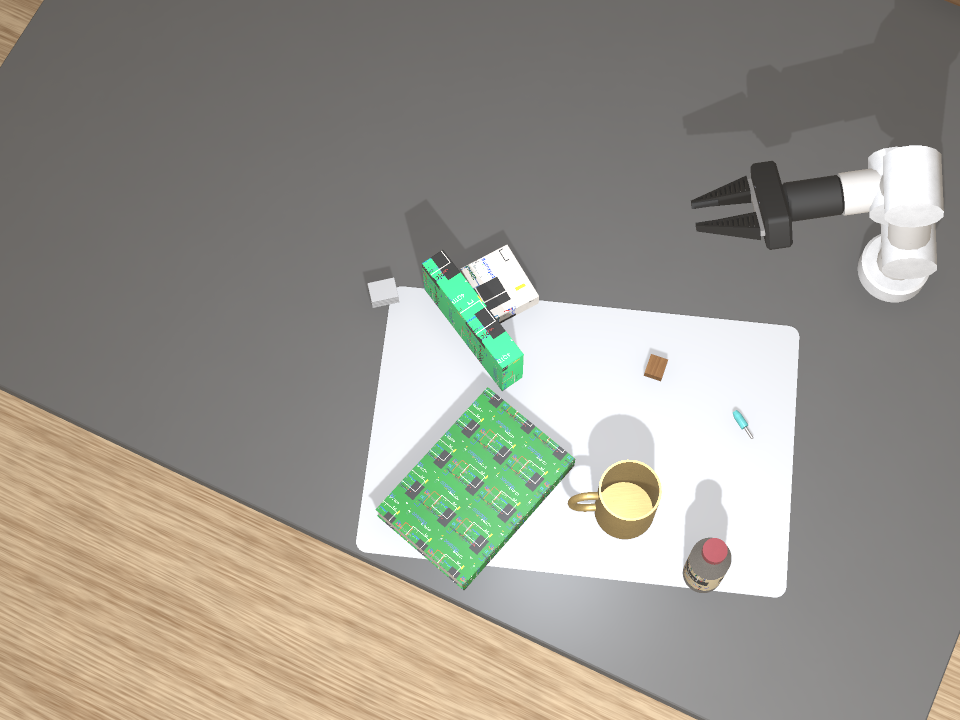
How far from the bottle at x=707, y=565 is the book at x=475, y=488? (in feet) 1 ft
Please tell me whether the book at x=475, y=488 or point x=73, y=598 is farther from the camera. point x=73, y=598
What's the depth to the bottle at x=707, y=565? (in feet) 7 ft
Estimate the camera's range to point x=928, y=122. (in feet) 8 ft
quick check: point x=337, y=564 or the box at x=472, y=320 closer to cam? the box at x=472, y=320
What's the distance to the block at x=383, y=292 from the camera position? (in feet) 7 ft
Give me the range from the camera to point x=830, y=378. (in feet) 7 ft
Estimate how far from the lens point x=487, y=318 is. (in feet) 7 ft
